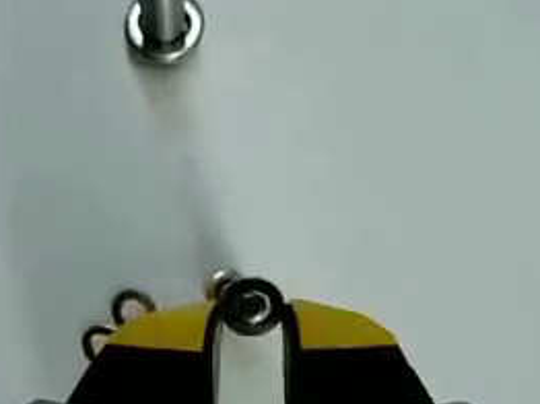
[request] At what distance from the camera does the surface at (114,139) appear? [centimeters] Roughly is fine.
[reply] It's about 18cm away.
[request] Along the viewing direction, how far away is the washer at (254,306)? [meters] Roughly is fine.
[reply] Roughly 0.13m.
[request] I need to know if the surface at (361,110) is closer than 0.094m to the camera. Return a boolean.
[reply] false
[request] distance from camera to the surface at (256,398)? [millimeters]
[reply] The camera is 179mm from the surface at (256,398).
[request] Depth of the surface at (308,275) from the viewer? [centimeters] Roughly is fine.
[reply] Estimated at 19cm.
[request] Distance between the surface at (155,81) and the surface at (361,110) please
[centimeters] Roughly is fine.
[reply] Around 10cm.
